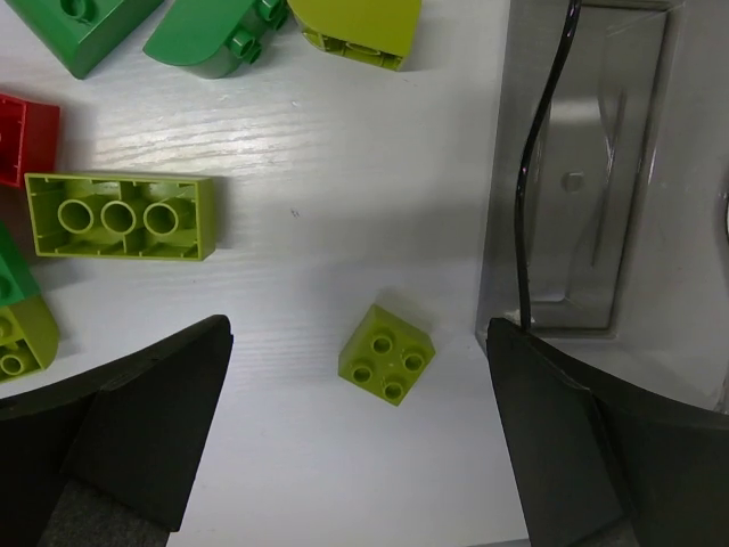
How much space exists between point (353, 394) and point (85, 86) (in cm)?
17.6

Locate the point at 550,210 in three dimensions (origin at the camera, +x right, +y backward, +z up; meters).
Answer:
(0.079, -0.199, 0.027)

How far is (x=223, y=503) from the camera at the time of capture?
0.762 ft

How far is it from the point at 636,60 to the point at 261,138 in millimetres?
159

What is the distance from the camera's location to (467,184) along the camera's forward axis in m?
0.194

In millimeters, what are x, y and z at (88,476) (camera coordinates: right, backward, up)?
(-50, -77, -36)

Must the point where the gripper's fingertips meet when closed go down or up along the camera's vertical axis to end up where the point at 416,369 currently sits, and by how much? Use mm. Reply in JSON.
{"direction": "down", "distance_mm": 24}

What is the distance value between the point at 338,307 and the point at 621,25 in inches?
6.58

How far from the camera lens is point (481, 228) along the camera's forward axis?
0.200 m

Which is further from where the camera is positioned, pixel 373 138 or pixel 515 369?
pixel 373 138

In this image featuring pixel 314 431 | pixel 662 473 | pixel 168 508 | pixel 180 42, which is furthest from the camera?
pixel 314 431

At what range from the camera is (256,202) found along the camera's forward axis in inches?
7.56

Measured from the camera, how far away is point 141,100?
7.05 inches

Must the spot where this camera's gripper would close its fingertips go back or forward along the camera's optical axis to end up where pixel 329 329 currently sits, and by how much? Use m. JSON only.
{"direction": "forward", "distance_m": 0.060}

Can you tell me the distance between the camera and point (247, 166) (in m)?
0.188

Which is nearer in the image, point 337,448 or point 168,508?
point 168,508

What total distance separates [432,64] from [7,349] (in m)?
0.213

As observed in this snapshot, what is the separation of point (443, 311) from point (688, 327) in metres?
0.123

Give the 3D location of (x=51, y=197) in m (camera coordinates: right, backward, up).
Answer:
(-0.125, -0.172, 0.028)

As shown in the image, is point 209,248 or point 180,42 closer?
point 180,42

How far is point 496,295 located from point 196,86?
0.517 feet

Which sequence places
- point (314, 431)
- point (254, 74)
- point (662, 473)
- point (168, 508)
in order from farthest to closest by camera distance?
point (314, 431), point (254, 74), point (168, 508), point (662, 473)

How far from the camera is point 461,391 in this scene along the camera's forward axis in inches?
8.71

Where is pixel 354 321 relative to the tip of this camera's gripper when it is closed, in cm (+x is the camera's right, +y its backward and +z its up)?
(-0.3, -6.0, -0.5)

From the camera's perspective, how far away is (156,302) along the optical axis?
0.202 m

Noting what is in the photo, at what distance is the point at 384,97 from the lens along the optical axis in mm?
183

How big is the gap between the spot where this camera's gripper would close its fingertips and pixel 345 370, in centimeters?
5.2
